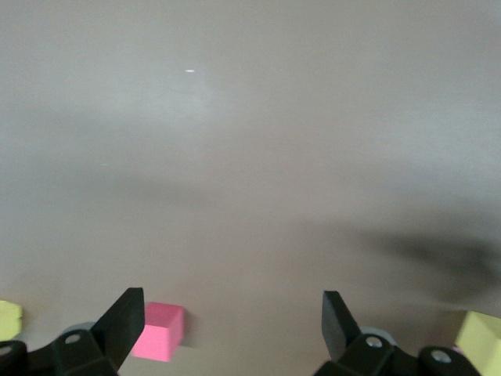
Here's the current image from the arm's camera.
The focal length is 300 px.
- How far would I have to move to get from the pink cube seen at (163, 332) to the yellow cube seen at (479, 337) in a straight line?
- I get 0.450 meters.
